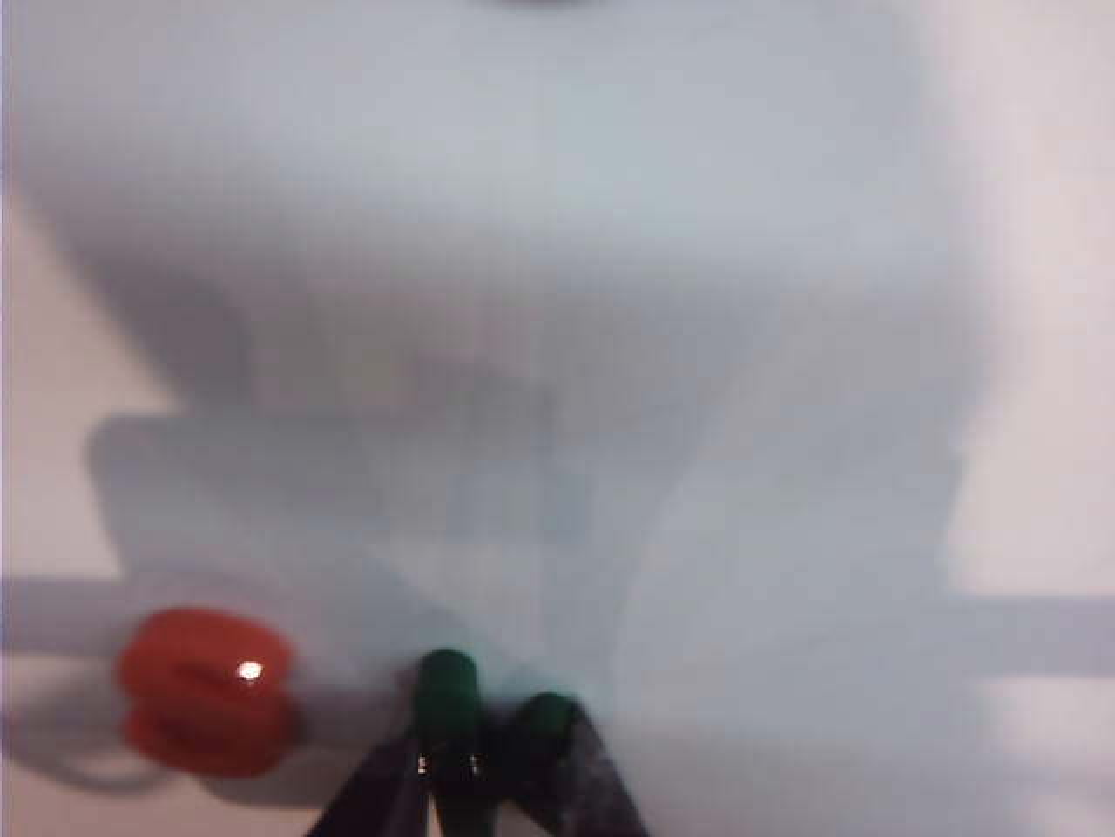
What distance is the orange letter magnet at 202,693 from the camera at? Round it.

0.09 m

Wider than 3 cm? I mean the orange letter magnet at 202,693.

No

